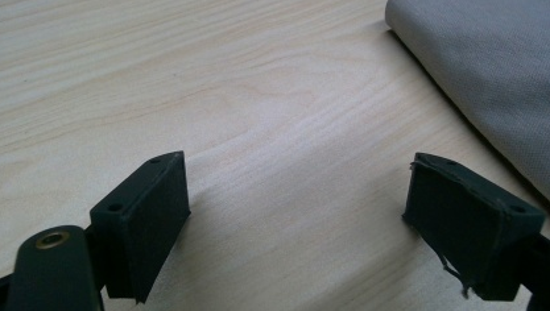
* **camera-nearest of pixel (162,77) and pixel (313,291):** pixel (313,291)
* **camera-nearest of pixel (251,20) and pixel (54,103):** pixel (54,103)
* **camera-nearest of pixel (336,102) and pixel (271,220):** pixel (271,220)
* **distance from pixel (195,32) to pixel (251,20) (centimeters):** 3
